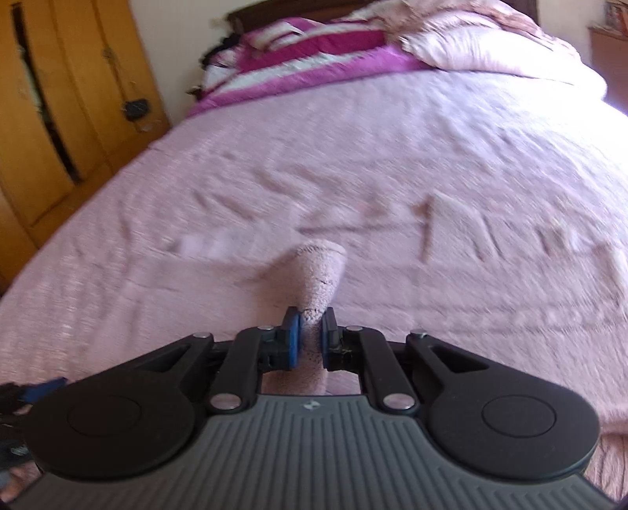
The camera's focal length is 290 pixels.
camera proximity the surface at (264, 228) vs the surface at (402, 241): The surface at (402, 241).
which nearer the surface at (433, 177) or the surface at (256, 336): The surface at (256, 336).
deeper object, the surface at (475, 239) vs the surface at (522, 193): The surface at (522, 193).
